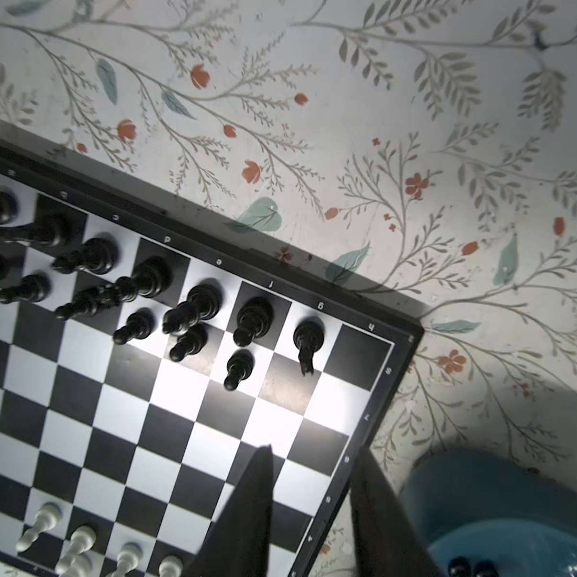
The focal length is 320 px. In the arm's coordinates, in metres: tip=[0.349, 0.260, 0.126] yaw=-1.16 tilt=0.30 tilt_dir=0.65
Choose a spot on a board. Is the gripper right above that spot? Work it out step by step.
Board: pixel (75, 421)
Going straight down, the gripper lands at: (322, 344)
Error right in the image ≈ -0.164 m
Error up in the image ≈ -0.057 m
Image right, in the arm's axes = (cos(yaw), sin(yaw)) = (cos(-1.16), sin(-1.16)) = (0.399, -0.917)
Image up, in the arm's axes = (-sin(yaw), cos(yaw)) = (0.917, 0.399)
Move = error right × image right + error up × image up = -0.164 × (0.399, -0.917) + (-0.057) × (0.917, 0.399) = (-0.118, 0.128) m
New position = tip + move = (0.349, 0.260) + (-0.118, 0.128) = (0.231, 0.388) m
Distance to move = √((-0.118)² + 0.128²) = 0.174 m
Lined up (within 0.02 m)? 0.174 ≥ 0.02, so no
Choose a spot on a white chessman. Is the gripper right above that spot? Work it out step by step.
White chessman: pixel (49, 513)
Going straight down, the gripper lands at: (322, 344)
Error right in the image ≈ -0.191 m
Error up in the image ≈ -0.123 m
Image right, in the arm's axes = (cos(yaw), sin(yaw)) = (cos(-1.16), sin(-1.16)) = (0.399, -0.917)
Image up, in the arm's axes = (-sin(yaw), cos(yaw)) = (0.917, 0.399)
Move = error right × image right + error up × image up = -0.191 × (0.399, -0.917) + (-0.123) × (0.917, 0.399) = (-0.189, 0.126) m
New position = tip + move = (0.349, 0.260) + (-0.189, 0.126) = (0.160, 0.386) m
Distance to move = √((-0.189)² + 0.126²) = 0.227 m
Lined up (within 0.02 m)? 0.227 ≥ 0.02, so no
